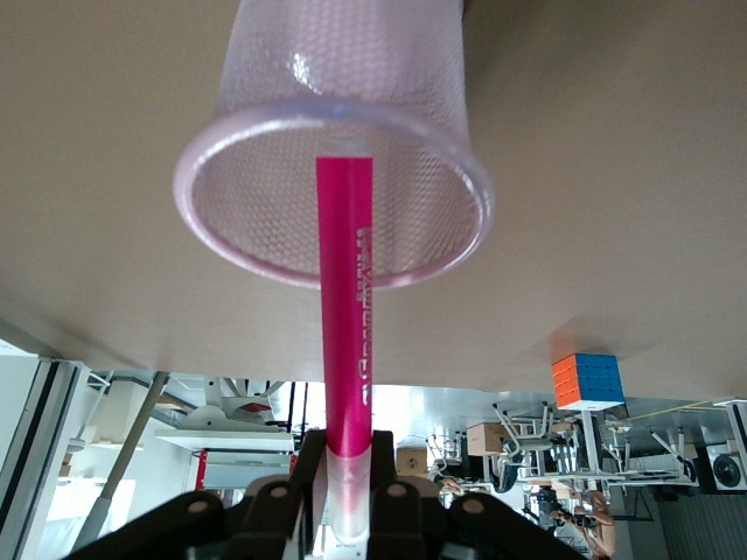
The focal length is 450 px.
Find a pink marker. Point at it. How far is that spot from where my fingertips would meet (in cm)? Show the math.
Where the fingertips would meet: at (348, 456), depth ≈ 16.4 cm
Pink marker: at (343, 175), depth ≈ 10.7 cm
Forward = object depth − fingertip depth = 10.7 − 16.4 = -5.7 cm
Right of the fingertips ≈ 0.2 cm
Down from the fingertips ≈ -8.8 cm
Distance = √(forward² + right² + down²) = √((-5.7)² + 0.2² + (-8.8)²) = 10.5 cm
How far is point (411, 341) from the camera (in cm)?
52.9
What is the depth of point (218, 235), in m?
0.14
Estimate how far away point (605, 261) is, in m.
0.34
